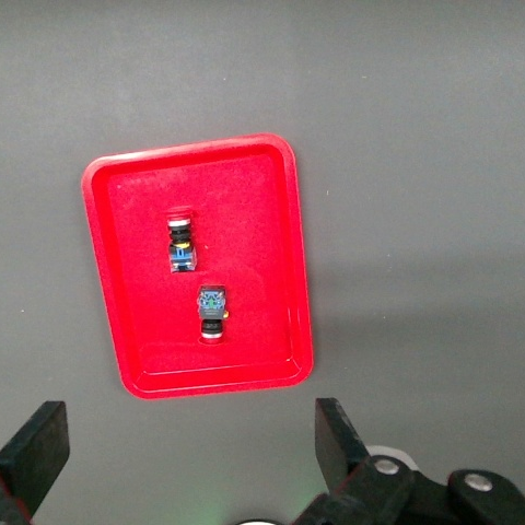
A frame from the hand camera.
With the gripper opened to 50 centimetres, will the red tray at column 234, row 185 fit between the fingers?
Yes
